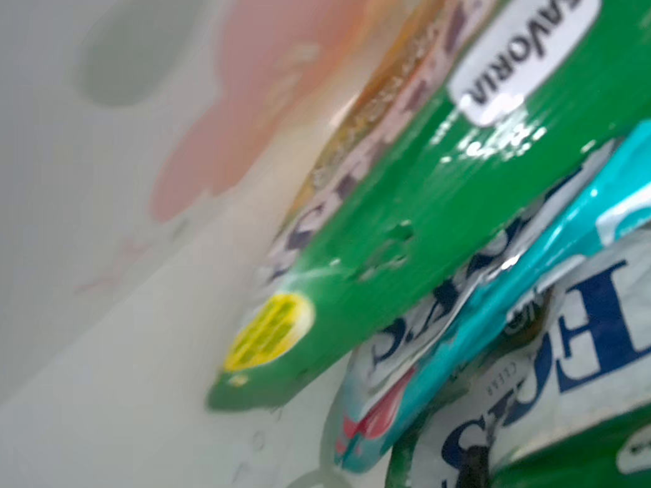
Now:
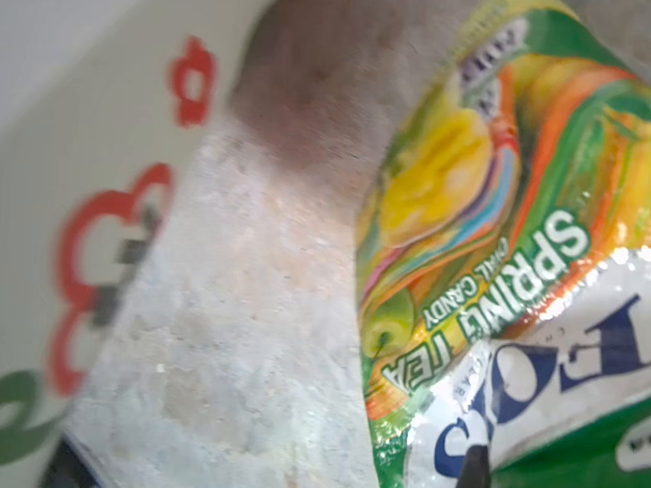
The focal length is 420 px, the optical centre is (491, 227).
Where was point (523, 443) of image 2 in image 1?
moved
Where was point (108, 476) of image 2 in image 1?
out of view
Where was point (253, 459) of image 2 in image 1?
out of view
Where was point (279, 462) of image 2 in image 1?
out of view
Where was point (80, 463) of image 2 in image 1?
out of view
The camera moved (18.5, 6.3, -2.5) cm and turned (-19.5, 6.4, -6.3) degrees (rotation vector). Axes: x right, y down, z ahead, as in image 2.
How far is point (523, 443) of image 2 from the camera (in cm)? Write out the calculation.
Same point in image 1: it moved, so can't triangulate
Estimated depth ≈ 8.8 cm
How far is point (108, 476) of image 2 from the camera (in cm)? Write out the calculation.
Same point in image 1: out of view, so can't triangulate
Estimated depth ≈ 35.4 cm
